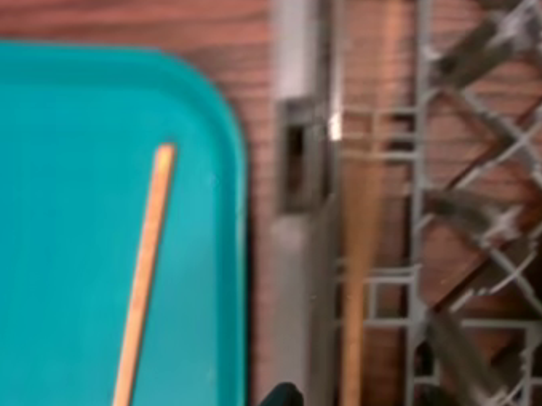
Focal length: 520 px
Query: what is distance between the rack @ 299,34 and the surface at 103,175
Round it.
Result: 14 cm
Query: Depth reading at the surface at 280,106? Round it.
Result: 13 cm
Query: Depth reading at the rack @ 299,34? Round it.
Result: 13 cm
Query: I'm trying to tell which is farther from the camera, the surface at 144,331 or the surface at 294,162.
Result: the surface at 144,331
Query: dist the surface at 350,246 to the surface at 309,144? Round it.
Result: 9 cm
